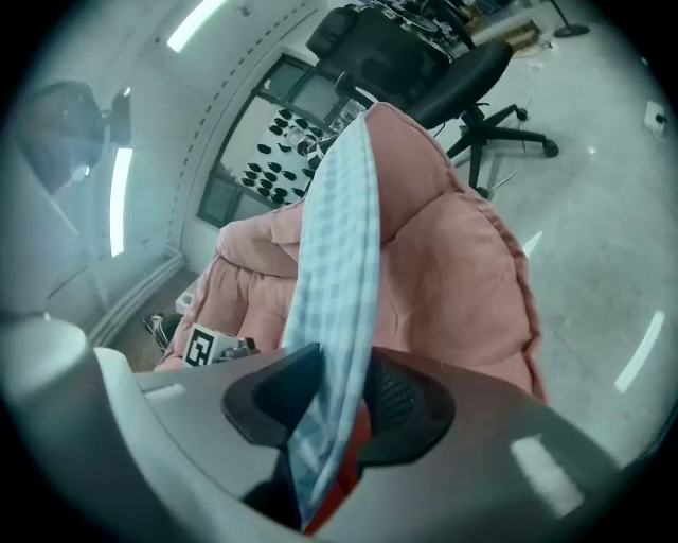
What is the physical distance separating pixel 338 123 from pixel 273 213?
2.902m

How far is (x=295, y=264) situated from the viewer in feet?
1.475

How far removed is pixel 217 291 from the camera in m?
0.443

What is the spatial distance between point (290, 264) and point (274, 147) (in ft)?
9.633

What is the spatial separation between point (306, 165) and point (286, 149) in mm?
470

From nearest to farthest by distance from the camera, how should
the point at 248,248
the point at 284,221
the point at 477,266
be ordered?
the point at 477,266
the point at 284,221
the point at 248,248

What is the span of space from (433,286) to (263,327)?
0.451m

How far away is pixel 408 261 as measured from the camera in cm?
22.4

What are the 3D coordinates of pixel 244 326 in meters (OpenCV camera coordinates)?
(-0.311, 0.189, 0.435)

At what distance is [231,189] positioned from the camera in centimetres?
244.3

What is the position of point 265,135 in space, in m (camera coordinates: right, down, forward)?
(-1.351, -2.265, 2.130)

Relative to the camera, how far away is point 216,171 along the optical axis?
7.270ft

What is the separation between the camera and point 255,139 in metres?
2.131

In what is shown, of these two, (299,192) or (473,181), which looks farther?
(299,192)

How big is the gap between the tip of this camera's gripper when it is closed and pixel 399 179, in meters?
0.201

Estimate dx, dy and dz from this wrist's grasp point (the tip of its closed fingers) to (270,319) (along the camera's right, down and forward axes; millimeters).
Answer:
(-209, 107, 329)

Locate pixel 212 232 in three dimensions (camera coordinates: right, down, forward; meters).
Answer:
(-2.467, -0.625, 2.470)

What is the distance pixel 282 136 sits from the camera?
2.193 m

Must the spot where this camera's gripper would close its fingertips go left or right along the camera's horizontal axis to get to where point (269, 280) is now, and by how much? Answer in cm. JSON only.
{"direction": "left", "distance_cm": 22.8}

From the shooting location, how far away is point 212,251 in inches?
102.69

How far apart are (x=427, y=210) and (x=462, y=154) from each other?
92.8 cm

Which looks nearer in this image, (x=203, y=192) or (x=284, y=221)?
(x=284, y=221)

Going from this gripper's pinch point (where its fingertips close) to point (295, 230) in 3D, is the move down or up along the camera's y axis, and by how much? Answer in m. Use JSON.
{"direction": "up", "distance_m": 0.134}

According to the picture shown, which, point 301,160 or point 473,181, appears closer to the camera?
point 473,181

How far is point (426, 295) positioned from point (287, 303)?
1.224 feet

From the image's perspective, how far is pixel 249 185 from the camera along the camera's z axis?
248.9cm

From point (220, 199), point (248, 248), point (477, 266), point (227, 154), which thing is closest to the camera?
point (477, 266)
